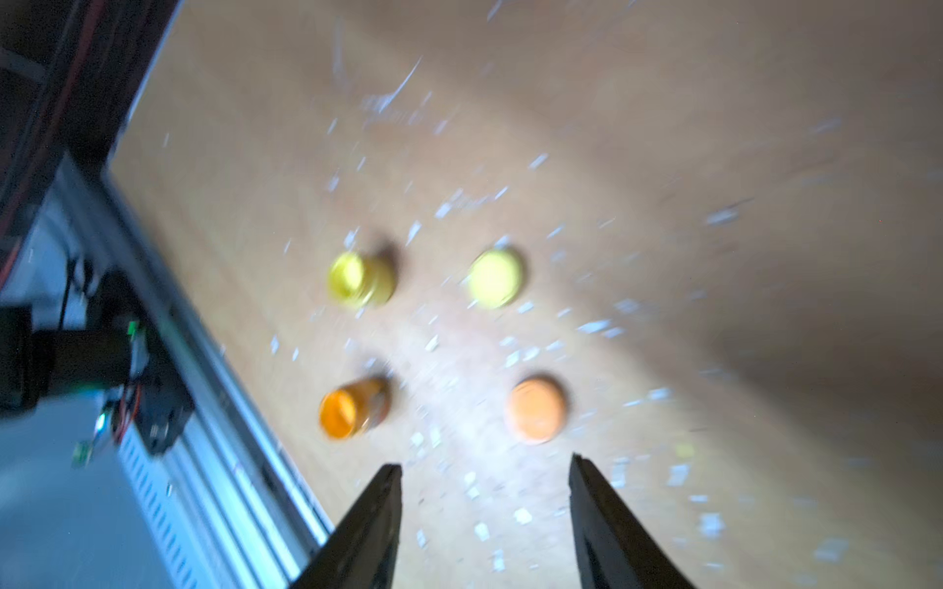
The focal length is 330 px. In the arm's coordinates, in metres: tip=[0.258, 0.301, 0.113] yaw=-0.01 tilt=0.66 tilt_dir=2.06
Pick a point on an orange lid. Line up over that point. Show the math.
Orange lid: pixel (536, 410)
Going straight down, the gripper lands at: (541, 404)
Error right in the picture ≈ -0.002 m
Error up in the picture ≈ -0.003 m
Picture right, in the arm's axes = (cos(yaw), sin(yaw)) = (cos(-0.01), sin(-0.01)) = (1.000, -0.010)
Picture up, in the arm's axes = (-sin(yaw), cos(yaw)) = (0.010, 1.000)
Move = error right × picture right + error up × picture up = -0.002 × (1.000, -0.010) + (-0.003) × (0.010, 1.000) = (-0.002, -0.003) m
Target = tip + move = (0.258, 0.301) + (-0.002, -0.003) = (0.256, 0.298) m
Length of the move = √((-0.002)² + (-0.003)²) = 0.004 m
Lined up before moving (within 0.02 m)? 0.004 < 0.02, so yes
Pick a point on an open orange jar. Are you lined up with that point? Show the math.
Open orange jar: pixel (351, 408)
Going straight down, the gripper lands at: (541, 404)
Error right in the picture ≈ -0.115 m
Error up in the picture ≈ -0.006 m
Picture right, in the arm's axes = (cos(yaw), sin(yaw)) = (cos(-0.01), sin(-0.01)) = (1.000, -0.010)
Picture up, in the arm's axes = (-sin(yaw), cos(yaw)) = (0.010, 1.000)
Move = error right × picture right + error up × picture up = -0.115 × (1.000, -0.010) + (-0.006) × (0.010, 1.000) = (-0.115, -0.005) m
Target = tip + move = (0.258, 0.301) + (-0.115, -0.005) = (0.143, 0.296) m
Length of the move = √((-0.115)² + (-0.005)²) = 0.115 m
Lined up (within 0.02 m)? 0.115 ≥ 0.02, so no
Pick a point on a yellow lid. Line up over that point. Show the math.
Yellow lid: pixel (495, 278)
Going straight down, the gripper lands at: (541, 404)
Error right in the picture ≈ -0.026 m
Error up in the picture ≈ 0.070 m
Picture right, in the arm's axes = (cos(yaw), sin(yaw)) = (cos(-0.01), sin(-0.01)) = (1.000, -0.010)
Picture up, in the arm's axes = (-sin(yaw), cos(yaw)) = (0.010, 1.000)
Move = error right × picture right + error up × picture up = -0.026 × (1.000, -0.010) + 0.070 × (0.010, 1.000) = (-0.025, 0.070) m
Target = tip + move = (0.258, 0.301) + (-0.025, 0.070) = (0.233, 0.371) m
Length of the move = √((-0.025)² + 0.070²) = 0.074 m
Lined up before moving (within 0.02 m)? 0.074 ≥ 0.02, so no
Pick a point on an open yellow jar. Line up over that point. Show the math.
Open yellow jar: pixel (360, 279)
Going straight down, the gripper lands at: (541, 404)
Error right in the picture ≈ -0.113 m
Error up in the picture ≈ 0.071 m
Picture right, in the arm's axes = (cos(yaw), sin(yaw)) = (cos(-0.01), sin(-0.01)) = (1.000, -0.010)
Picture up, in the arm's axes = (-sin(yaw), cos(yaw)) = (0.010, 1.000)
Move = error right × picture right + error up × picture up = -0.113 × (1.000, -0.010) + 0.071 × (0.010, 1.000) = (-0.112, 0.072) m
Target = tip + move = (0.258, 0.301) + (-0.112, 0.072) = (0.146, 0.373) m
Length of the move = √((-0.112)² + 0.072²) = 0.133 m
Lined up before moving (within 0.02 m)? 0.133 ≥ 0.02, so no
